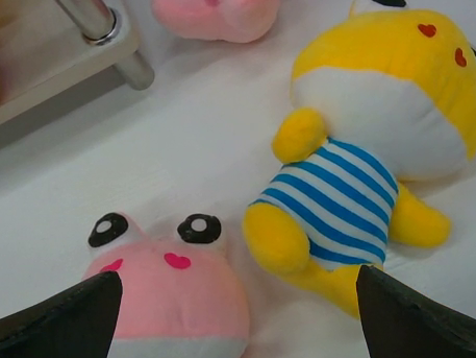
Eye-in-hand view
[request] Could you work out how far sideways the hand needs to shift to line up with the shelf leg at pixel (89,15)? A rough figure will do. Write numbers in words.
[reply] ten centimetres to the left
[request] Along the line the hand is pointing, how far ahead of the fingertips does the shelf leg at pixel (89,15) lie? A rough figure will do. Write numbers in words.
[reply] nineteen centimetres
